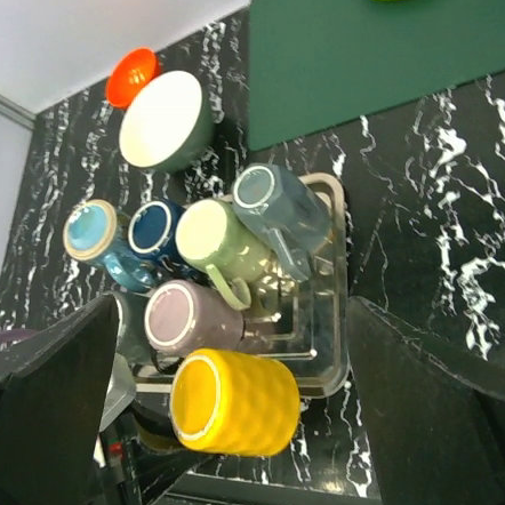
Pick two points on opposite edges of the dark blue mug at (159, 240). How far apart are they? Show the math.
Actual span ≈ 9.3 cm
Endpoints: (150, 201), (167, 270)
Span in the image = √((167 - 150)² + (270 - 201)²) = 71 px
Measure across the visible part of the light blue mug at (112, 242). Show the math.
Actual span ≈ 13.4 cm
Endpoints: (69, 218), (155, 267)
Span in the image = √((155 - 69)² + (267 - 218)²) = 99 px
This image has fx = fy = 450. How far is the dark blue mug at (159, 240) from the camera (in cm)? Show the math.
Depth = focal length · actual span / span in the image = 450 · 9.3 / 71 = 58.9 cm
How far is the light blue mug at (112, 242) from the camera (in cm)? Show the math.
Depth = focal length · actual span / span in the image = 450 · 13.4 / 99 = 60.9 cm
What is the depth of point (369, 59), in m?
0.559
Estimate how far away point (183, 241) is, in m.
0.517
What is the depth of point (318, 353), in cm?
48.1
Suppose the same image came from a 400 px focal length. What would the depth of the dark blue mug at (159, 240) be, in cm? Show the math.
Depth = focal length · actual span / span in the image = 400 · 9.3 / 71 = 52.4 cm
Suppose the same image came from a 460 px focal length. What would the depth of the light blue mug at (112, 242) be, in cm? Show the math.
Depth = focal length · actual span / span in the image = 460 · 13.4 / 99 = 62.3 cm
